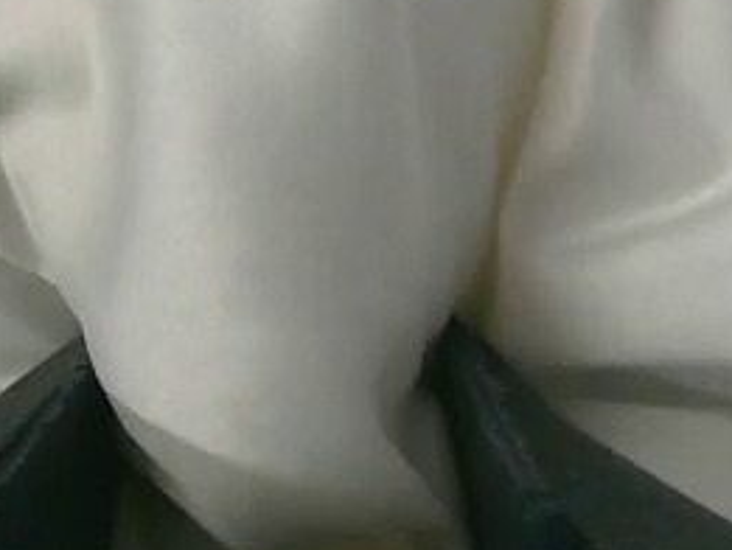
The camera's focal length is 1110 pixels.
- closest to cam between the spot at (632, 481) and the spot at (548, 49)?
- The spot at (632, 481).
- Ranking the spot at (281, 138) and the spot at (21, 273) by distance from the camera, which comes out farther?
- The spot at (21, 273).
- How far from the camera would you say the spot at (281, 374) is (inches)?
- ~4.2 in.
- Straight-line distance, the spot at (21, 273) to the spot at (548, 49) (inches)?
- ~2.7 in.
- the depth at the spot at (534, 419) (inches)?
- ~4.3 in.
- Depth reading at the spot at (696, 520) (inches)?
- ~3.4 in.
